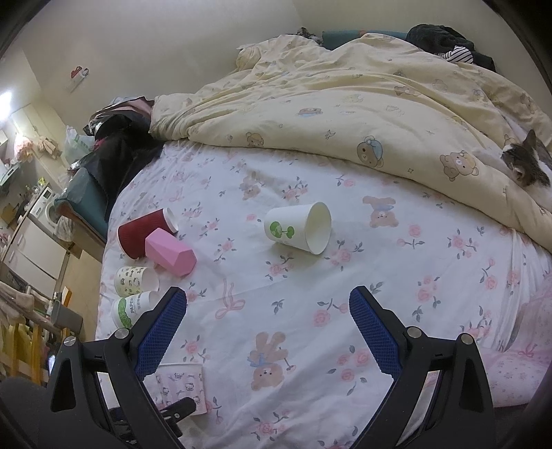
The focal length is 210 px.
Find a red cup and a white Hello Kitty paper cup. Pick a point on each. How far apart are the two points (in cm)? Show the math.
Red cup: pixel (133, 232), depth ~ 37.8 cm
White Hello Kitty paper cup: pixel (303, 226), depth ~ 25.9 cm
Gap in the image plane ~ 32.2 cm
Depth gap = 37.8 - 25.9 = 11.9 cm
Distance = sqrt(gap in the image plane**2 + depth gap**2) = sqrt(32.2**2 + 11.9**2) = 34.3 cm
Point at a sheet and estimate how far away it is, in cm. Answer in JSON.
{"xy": [267, 306], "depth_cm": 27.4}
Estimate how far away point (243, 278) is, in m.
0.313
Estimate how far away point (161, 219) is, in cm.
39.8
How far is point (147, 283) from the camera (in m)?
0.324
